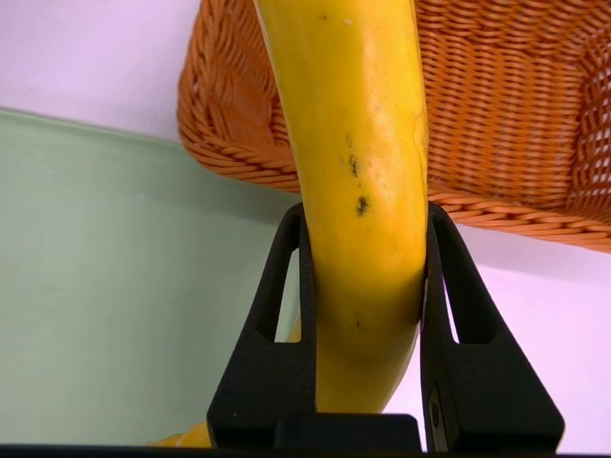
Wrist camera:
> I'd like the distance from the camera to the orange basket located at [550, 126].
29.1 centimeters
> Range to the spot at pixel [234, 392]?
6.7 centimeters
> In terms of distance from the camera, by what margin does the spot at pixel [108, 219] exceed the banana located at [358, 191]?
20.5 centimeters
